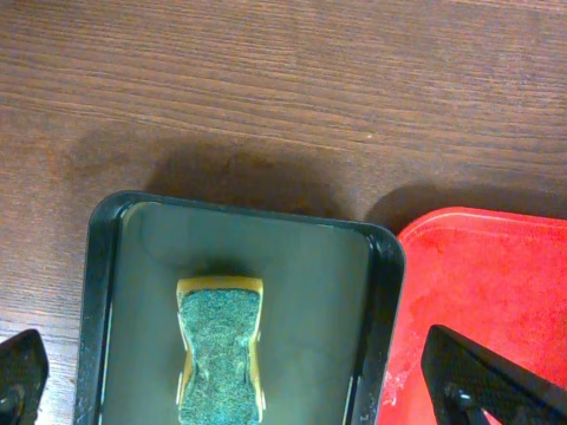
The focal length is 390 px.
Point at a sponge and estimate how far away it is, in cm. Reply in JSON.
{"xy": [219, 397], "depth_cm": 24.4}
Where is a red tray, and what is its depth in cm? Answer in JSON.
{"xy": [510, 278], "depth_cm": 26.4}
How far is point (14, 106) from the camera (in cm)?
26.5
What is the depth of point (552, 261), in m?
0.262
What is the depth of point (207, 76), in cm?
26.0
